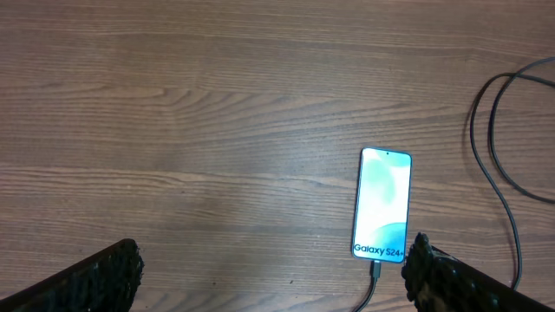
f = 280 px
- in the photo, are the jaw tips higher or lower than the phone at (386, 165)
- lower
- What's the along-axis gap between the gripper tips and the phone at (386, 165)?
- 0.293 m
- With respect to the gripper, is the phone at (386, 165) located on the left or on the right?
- right
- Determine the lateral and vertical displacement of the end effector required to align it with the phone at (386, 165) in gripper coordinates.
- 0.158 m to the right and 0.120 m down
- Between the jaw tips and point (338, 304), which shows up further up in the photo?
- the jaw tips
